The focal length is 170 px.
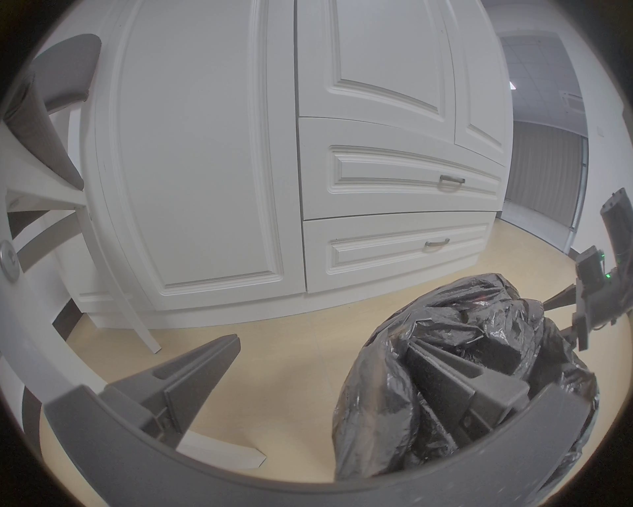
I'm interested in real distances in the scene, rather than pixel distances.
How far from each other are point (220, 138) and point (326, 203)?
0.218m

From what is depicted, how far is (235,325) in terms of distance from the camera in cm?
41.2

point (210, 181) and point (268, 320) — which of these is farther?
point (268, 320)

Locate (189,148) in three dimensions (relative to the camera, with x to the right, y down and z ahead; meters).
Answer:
(-0.206, -0.173, 0.211)

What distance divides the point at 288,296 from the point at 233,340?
0.329 m

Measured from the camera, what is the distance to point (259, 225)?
1.004ft

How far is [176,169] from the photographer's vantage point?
0.720 ft

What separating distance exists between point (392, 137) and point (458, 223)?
36.7 cm

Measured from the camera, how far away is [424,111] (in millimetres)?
264

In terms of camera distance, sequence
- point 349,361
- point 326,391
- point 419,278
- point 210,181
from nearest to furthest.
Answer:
1. point 210,181
2. point 326,391
3. point 349,361
4. point 419,278

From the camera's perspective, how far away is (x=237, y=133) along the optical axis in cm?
22.3

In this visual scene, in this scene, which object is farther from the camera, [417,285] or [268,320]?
[417,285]

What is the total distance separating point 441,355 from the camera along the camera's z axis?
0.202ft

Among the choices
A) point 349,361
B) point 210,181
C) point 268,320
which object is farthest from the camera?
point 268,320

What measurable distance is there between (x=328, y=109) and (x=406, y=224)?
0.306 m

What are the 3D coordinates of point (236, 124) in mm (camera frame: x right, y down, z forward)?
(-126, -205, 216)

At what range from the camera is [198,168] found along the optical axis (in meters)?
0.230

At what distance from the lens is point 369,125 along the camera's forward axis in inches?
10.24

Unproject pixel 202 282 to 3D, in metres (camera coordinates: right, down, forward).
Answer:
(-0.248, 0.062, 0.330)

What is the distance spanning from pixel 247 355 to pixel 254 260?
8.77 inches

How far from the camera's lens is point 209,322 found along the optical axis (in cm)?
39.4

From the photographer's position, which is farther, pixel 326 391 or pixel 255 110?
pixel 326 391

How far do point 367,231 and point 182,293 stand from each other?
0.446 meters
